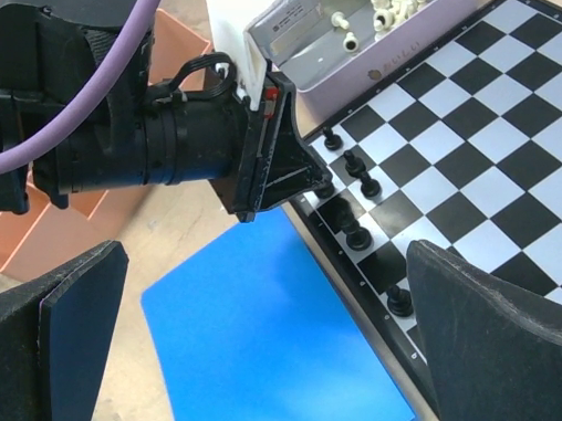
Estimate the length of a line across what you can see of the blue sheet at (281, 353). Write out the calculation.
Actual size ≈ 16.1 cm
Edge pixels: (173, 420), (349, 312)
Size in pixels = √((349 − 173)² + (420 − 312)²) = 206 px
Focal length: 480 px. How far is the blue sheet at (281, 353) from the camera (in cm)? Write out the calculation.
Distance = focal length × actual size ÷ size in pixels = 480 × 16.1 ÷ 206 = 37.5 cm
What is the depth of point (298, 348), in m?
0.356
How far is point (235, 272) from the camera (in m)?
0.420
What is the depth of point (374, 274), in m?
0.352
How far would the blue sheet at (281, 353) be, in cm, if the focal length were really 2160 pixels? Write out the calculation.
Distance = focal length × actual size ÷ size in pixels = 2160 × 16.1 ÷ 206 = 168.8 cm
